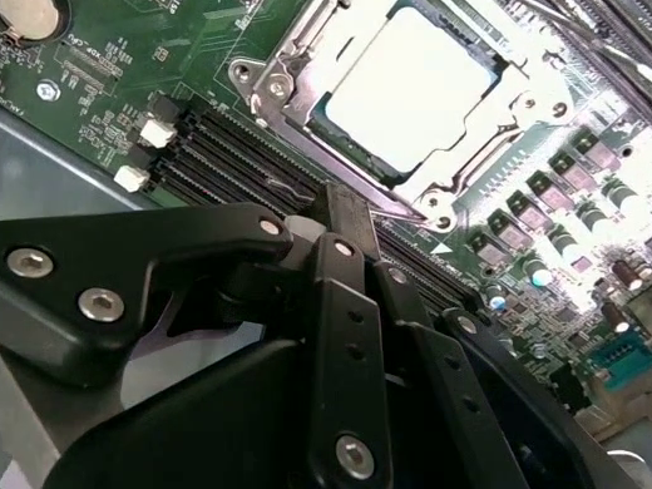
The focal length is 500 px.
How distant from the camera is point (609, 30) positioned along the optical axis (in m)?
0.16

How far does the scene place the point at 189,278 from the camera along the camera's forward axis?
99 millimetres

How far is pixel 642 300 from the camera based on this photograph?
216mm

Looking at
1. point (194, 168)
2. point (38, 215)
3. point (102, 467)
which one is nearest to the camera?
point (102, 467)

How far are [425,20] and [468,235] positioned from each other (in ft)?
0.28

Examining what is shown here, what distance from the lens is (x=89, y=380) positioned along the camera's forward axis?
7.1cm

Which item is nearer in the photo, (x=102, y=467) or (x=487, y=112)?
(x=102, y=467)

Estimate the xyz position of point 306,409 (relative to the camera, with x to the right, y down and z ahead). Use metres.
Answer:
(-0.003, 0.024, 0.071)

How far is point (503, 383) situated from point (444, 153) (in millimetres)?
92

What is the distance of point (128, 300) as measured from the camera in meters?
0.08

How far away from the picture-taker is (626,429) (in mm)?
215

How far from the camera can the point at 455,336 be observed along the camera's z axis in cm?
11.9

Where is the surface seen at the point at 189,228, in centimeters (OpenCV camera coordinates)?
(-2.8, -0.3, 10.0)

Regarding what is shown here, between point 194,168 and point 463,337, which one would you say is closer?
point 463,337

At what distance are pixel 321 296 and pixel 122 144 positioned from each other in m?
0.12

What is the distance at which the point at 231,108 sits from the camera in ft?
0.57

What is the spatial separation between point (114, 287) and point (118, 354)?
1.1 centimetres

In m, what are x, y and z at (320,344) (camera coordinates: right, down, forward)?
(-0.001, 0.017, 0.083)

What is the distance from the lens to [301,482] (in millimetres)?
63

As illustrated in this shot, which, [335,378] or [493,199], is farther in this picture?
[493,199]

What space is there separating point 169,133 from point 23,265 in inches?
3.90

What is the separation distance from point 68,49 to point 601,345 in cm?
25.1

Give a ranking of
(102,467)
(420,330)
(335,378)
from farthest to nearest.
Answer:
(420,330), (335,378), (102,467)
